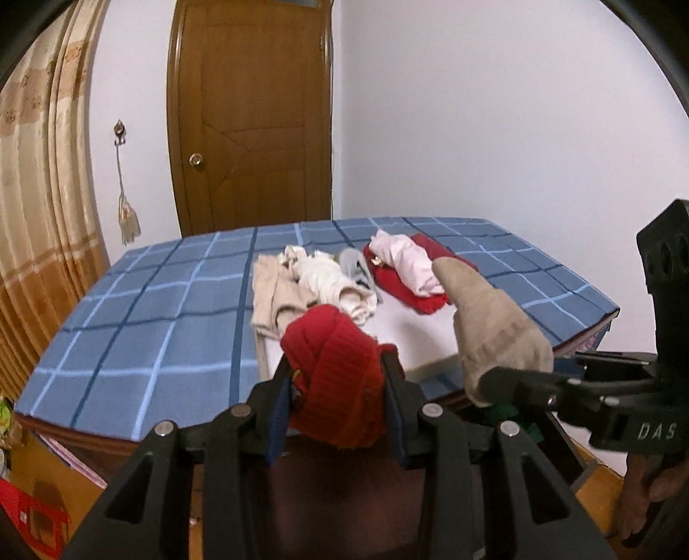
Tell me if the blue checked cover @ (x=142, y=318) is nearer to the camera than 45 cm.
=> Yes
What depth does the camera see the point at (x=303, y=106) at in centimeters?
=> 117.8 cm
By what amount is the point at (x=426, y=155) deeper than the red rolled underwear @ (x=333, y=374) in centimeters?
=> 84.0 cm
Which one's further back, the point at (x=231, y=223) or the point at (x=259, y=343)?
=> The point at (x=231, y=223)
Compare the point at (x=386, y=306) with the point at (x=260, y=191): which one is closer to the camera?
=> The point at (x=386, y=306)
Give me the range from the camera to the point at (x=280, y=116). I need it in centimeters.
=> 114.7 cm
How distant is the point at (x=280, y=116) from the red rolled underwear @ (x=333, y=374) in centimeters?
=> 146.7 cm
